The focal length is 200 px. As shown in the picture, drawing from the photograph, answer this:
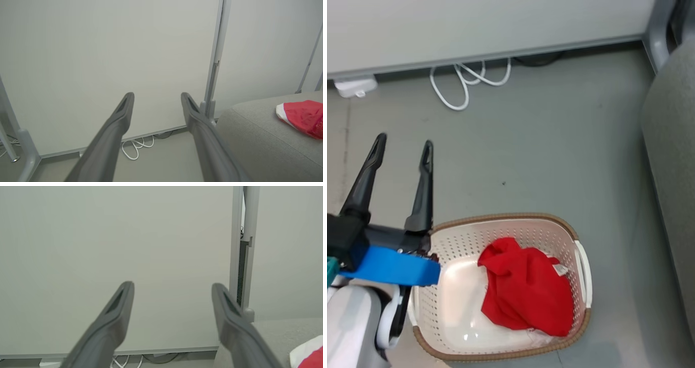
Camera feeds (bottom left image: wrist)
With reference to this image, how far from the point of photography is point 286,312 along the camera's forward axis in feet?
2.308

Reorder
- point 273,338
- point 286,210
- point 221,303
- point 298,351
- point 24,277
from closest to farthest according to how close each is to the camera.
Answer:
point 221,303
point 298,351
point 273,338
point 286,210
point 24,277

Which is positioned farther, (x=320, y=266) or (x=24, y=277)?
(x=24, y=277)

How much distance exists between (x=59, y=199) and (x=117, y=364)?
2.086 feet

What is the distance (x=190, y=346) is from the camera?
770mm

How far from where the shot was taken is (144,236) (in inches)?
25.01

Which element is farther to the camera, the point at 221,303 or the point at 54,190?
the point at 54,190

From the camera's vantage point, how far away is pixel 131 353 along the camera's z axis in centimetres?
79.1

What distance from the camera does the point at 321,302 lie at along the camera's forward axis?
679 millimetres

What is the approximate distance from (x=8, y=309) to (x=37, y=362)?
0.955 ft

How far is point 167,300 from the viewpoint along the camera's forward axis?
27.88 inches

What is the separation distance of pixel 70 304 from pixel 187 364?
508 mm

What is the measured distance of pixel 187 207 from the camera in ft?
1.965

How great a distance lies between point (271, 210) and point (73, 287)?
0.698m

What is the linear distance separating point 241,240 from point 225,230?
6.8 cm

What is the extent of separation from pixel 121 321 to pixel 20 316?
85.3 centimetres

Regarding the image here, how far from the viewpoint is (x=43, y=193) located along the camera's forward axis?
0.608 metres

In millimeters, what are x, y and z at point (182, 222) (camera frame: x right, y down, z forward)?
(63, -170, 615)

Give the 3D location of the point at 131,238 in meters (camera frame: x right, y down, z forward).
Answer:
(-0.097, -0.122, 0.640)

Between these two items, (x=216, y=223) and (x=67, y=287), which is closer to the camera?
(x=216, y=223)

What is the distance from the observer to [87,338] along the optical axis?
0.074 metres

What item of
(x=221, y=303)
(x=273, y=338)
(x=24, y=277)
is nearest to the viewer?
(x=221, y=303)

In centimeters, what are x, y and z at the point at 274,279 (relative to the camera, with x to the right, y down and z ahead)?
(39.3, 0.8, 66.2)
